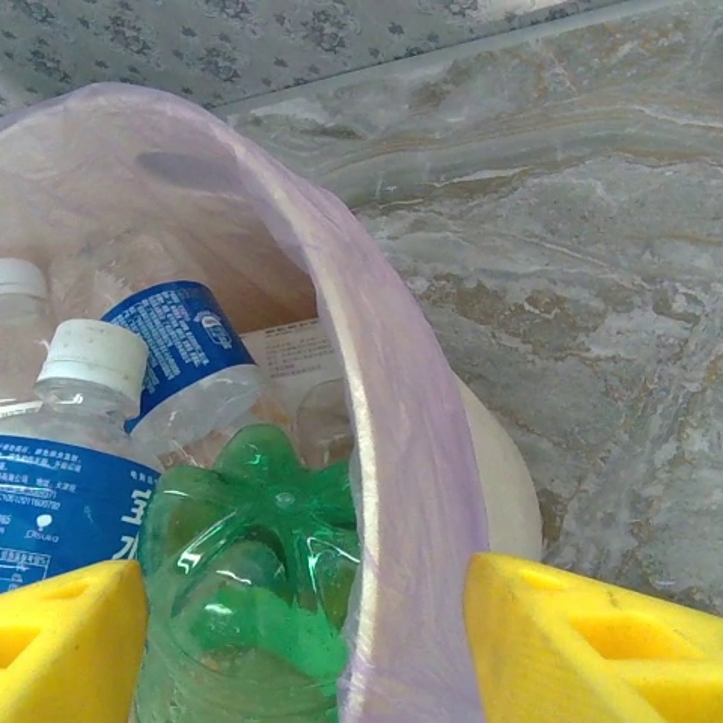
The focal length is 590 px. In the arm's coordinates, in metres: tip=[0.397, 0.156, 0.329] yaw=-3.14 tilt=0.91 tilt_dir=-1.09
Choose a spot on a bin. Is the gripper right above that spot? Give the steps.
Bin: at (402, 497)
Going straight down, the gripper lands at: (340, 582)
Offset right in the picture ≈ 0.009 m
Offset up in the picture ≈ 0.015 m
Picture right, in the arm's axes = (cos(yaw), sin(yaw)) = (cos(-3.14), sin(-3.14)) = (-1.000, -0.002)
Picture up, in the arm's axes = (-sin(yaw), cos(yaw)) = (0.002, -1.000)
Move = offset right * picture right + offset up * picture up = 0.009 * (-1.000, -0.002) + 0.015 * (0.002, -1.000) = (-0.009, -0.015) m
Goal = tip + move = (0.397, 0.156) + (-0.009, -0.015) = (0.388, 0.141) m
Distance to move = sqrt((-0.009)^2 + (-0.015)^2) = 0.017 m
Lined up (within 0.02 m)? 0.017 < 0.02, so yes
